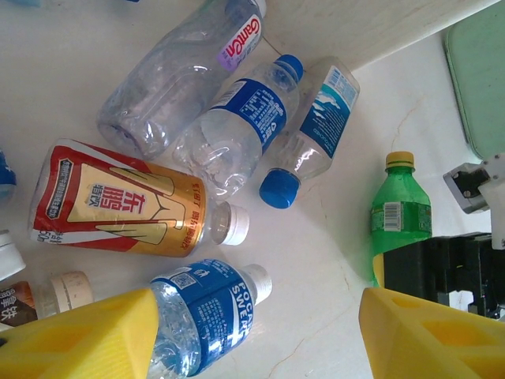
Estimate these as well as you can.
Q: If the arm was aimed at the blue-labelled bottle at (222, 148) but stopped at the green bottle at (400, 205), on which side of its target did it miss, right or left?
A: right
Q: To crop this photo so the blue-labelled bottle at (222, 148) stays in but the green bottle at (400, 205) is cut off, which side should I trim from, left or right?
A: right
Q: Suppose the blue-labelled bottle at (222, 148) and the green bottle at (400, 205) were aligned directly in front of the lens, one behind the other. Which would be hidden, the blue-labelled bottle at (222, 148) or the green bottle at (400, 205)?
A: the green bottle
